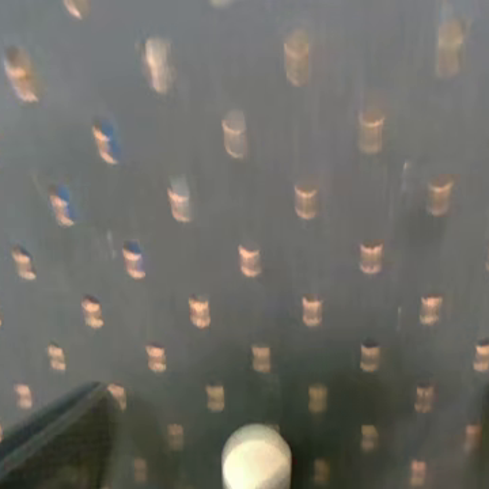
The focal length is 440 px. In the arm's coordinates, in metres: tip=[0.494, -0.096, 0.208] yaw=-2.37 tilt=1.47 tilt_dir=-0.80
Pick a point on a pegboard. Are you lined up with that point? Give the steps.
Pegboard: pixel (295, 215)
Spot straight below the gripper: (302, 459)
Gap right in the image ≈ -0.001 m
Gap up in the image ≈ 0.019 m
Image right, in the arm's axes = (cos(yaw), sin(yaw)) = (cos(-2.37), sin(-2.37)) = (-0.717, -0.697)
Image up, in the arm's axes = (-sin(yaw), cos(yaw)) = (0.697, -0.717)
Move = gap right · image right + gap up · image up = -0.001 · (-0.717, -0.697) + 0.019 · (0.697, -0.717) = (0.014, -0.013) m
New position = tip + move = (0.494, -0.096) + (0.014, -0.013) = (0.508, -0.109) m
Length of the move = √(0.014² + (-0.013)²) = 0.019 m
Lined up (within 0.02 m)? 0.019 < 0.02, so yes
